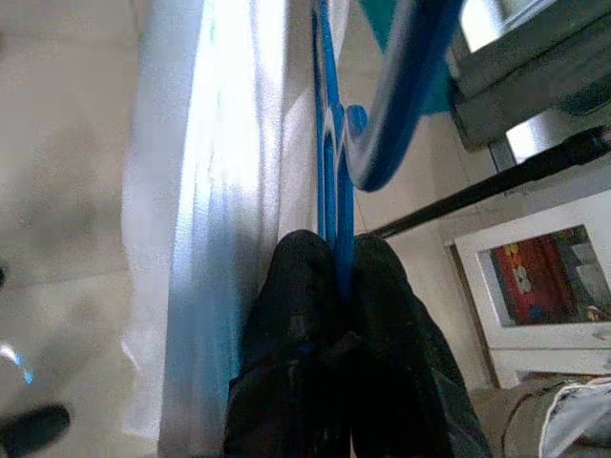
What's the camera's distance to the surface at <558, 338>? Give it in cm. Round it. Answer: 103
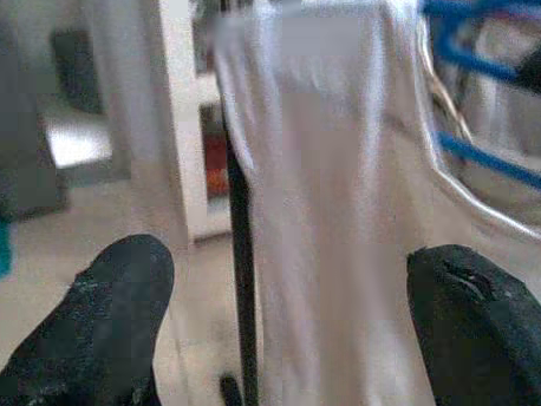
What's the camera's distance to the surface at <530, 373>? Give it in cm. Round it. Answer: 6
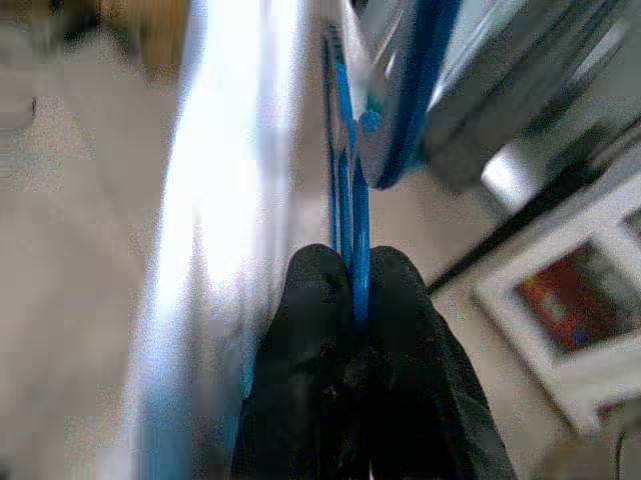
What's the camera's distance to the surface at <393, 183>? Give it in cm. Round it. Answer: 7
